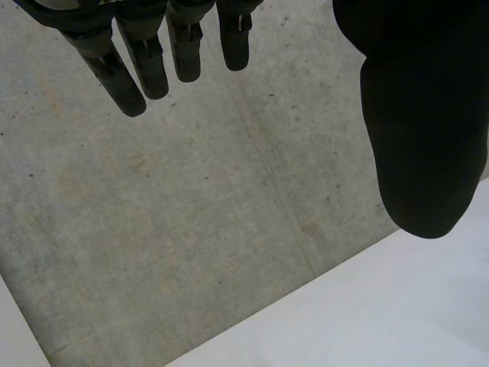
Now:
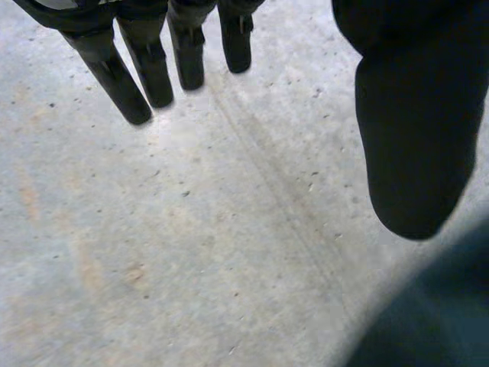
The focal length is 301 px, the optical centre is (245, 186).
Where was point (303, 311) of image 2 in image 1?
[249, 190]
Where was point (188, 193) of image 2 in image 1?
[174, 103]
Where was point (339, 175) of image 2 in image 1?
[289, 98]
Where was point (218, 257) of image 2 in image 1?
[195, 153]
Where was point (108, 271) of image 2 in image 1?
[120, 158]
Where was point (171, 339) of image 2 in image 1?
[164, 202]
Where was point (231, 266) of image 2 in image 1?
[205, 159]
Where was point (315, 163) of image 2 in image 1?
[272, 86]
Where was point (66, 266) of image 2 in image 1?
[89, 153]
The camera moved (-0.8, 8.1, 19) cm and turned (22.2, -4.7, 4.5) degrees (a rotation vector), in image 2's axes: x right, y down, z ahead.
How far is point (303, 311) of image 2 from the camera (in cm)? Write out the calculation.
Match in image 1: (249, 190)
Lens distortion: small
With the camera's turn undone = (249, 190) rotated by (-22.2, 4.7, -4.5) degrees = (281, 312)
Parallax in x = 281 - 303 = -22 px
Pixels from centre = 281 - 245 = 36 px
Depth = (focal length · move right - pixels from centre · move ahead) / parallax = (301 · (-0.8) - 36 · 19) / (-22) = (-240.8 - 684) / (-22) = -924.8 / (-22) = 42.0 cm
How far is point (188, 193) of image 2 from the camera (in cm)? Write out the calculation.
Match in image 1: (174, 103)
Lens distortion: small
With the camera's turn undone = (174, 103) rotated by (-22.2, 4.7, -4.5) degrees = (200, 227)
Parallax in y = 227 - 193 = 34 px
Pixels from centre = 227 - 186 = 41 px
Depth = (focal length · move down - pixels from centre · move ahead) / parallax = (301 · 8.1 - 41 · 19) / 34 = (2438.1 - 779) / 34 = 1659.1 / 34 = 48.8 cm
